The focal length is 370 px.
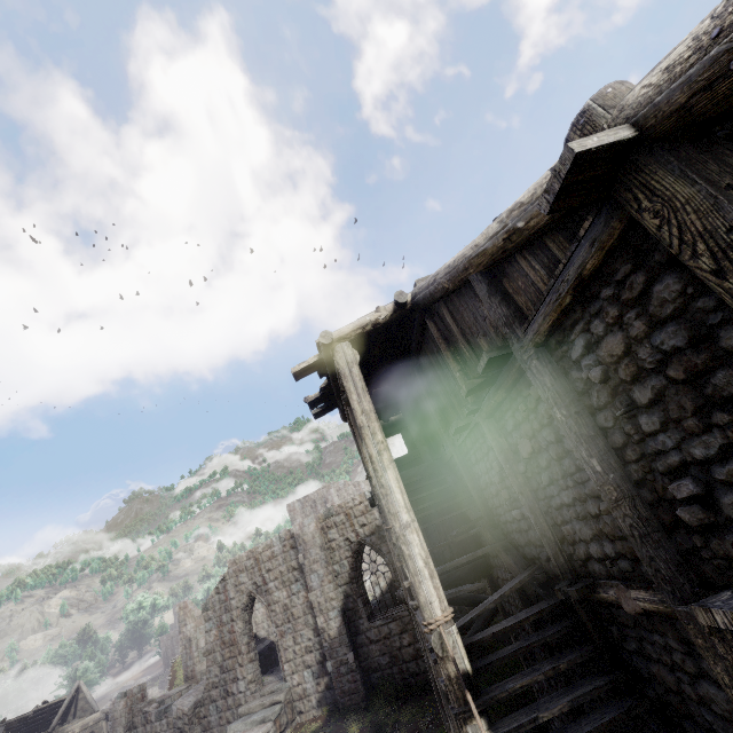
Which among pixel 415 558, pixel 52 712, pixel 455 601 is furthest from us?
pixel 52 712

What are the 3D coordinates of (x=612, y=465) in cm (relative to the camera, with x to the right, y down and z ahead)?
(246, 99, 368)

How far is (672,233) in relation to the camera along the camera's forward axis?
234 cm

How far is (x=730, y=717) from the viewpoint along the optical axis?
327 centimetres

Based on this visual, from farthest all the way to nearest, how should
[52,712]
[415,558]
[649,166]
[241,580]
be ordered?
[52,712], [241,580], [415,558], [649,166]

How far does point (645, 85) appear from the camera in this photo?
2.29 m

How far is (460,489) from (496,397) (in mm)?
4659

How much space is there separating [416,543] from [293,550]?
14.4 metres

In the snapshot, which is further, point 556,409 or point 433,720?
point 433,720

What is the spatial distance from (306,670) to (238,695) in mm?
3983

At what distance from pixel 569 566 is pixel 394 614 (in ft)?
41.1

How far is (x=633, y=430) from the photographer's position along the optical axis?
3.35m

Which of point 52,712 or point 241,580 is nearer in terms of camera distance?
point 241,580

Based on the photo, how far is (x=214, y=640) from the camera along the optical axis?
60.6ft

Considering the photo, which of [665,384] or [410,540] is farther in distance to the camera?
[410,540]

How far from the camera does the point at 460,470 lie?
8.77 m

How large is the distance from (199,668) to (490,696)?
2703cm

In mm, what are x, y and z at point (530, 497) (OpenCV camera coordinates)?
(2610, 2083, 5820)

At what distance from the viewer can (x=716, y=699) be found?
336 cm

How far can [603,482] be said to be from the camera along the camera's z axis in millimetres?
3760

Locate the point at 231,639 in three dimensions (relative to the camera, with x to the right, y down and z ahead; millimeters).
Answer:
(-6644, 13485, 18094)

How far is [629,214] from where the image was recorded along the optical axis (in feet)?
8.94

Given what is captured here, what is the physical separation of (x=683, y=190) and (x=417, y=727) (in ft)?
52.7
